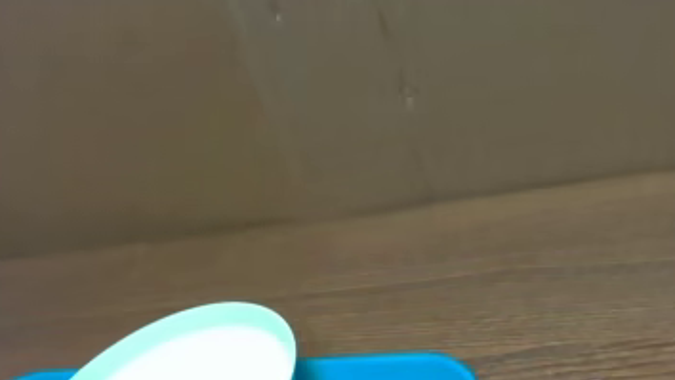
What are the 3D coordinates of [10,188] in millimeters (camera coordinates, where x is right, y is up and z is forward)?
(-419, 1, 866)

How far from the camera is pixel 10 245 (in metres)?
0.927

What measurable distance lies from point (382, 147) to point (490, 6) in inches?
7.01

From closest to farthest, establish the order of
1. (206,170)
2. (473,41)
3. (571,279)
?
(571,279)
(473,41)
(206,170)

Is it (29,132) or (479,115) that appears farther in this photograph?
(29,132)

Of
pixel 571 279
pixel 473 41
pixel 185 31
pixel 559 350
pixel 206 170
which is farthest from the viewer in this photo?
pixel 206 170

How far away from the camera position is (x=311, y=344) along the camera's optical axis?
1.540 ft

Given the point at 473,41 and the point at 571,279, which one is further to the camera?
the point at 473,41

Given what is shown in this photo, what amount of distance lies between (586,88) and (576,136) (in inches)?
1.83

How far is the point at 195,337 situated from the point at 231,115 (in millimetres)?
276

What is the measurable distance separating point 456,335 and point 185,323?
20.6cm

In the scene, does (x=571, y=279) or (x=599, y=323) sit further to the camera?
(x=571, y=279)

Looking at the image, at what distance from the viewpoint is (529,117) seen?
563 mm

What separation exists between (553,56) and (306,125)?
0.258 m

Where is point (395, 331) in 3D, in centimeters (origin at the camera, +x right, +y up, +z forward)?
(4.4, -10.4, 45.2)

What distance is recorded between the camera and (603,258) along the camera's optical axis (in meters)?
0.447

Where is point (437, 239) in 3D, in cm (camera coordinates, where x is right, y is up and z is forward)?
(9.4, -4.6, 56.5)

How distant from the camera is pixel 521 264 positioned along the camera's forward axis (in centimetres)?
47.9

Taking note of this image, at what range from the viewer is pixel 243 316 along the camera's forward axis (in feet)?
1.539

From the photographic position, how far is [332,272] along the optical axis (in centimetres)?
56.9

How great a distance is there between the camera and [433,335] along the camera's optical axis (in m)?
0.431

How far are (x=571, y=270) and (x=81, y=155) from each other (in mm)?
597

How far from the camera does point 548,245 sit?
19.32 inches
